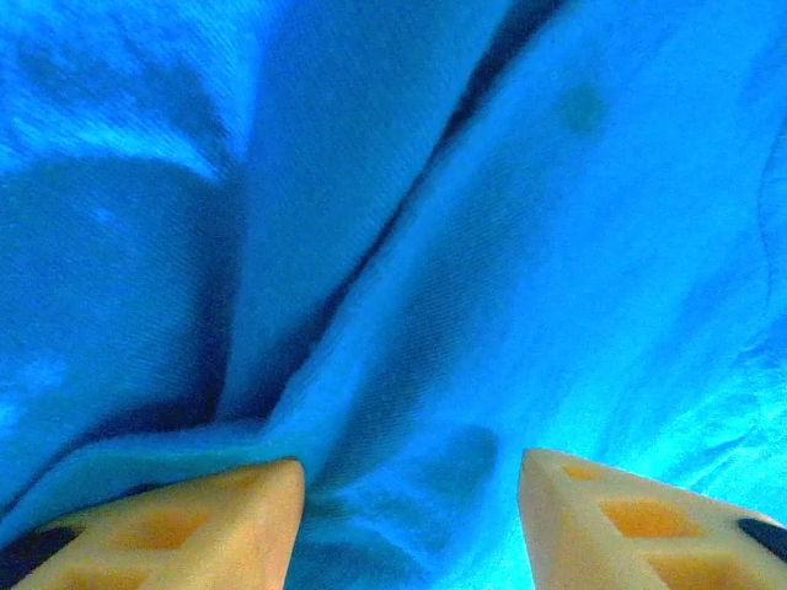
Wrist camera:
what's the in-plane offset to the teal fabric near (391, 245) from the tool tip's line

That's 2 millimeters to the left and 48 millimeters up.

